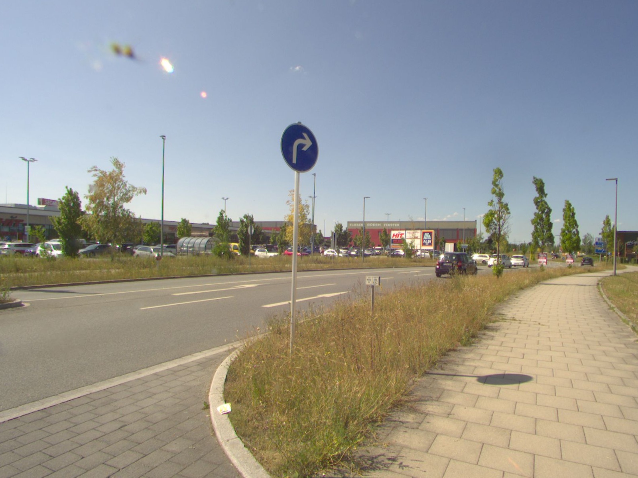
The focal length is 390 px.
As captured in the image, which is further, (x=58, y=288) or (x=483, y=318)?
(x=58, y=288)

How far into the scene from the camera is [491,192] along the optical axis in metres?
19.7

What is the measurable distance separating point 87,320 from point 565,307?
11.6m

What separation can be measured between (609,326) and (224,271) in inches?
703

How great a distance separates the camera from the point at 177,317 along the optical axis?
841 centimetres

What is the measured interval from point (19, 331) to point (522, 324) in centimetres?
930

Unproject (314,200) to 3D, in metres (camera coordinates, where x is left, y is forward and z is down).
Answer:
(0.55, 49.33, -4.58)

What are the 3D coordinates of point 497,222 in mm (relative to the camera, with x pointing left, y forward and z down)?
(-9122, 19677, -811)

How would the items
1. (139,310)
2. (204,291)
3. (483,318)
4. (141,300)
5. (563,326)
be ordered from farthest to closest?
1. (204,291)
2. (141,300)
3. (139,310)
4. (563,326)
5. (483,318)

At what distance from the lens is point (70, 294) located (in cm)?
1158

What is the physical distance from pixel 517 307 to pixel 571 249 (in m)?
32.4

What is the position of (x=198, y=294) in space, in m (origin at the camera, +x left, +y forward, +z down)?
(3.71, 12.21, 1.64)

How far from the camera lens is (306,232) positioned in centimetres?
3854

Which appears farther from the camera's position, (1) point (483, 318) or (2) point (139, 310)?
(2) point (139, 310)

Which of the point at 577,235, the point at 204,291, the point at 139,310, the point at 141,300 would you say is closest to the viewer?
the point at 139,310

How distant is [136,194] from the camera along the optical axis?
82.8 ft

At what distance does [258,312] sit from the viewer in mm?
9264

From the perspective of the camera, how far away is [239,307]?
9984 mm

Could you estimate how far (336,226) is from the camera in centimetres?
5300

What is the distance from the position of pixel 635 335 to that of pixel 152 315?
371 inches

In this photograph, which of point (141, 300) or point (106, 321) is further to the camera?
point (141, 300)

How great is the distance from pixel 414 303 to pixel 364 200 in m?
35.3

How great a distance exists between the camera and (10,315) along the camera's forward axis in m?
8.09
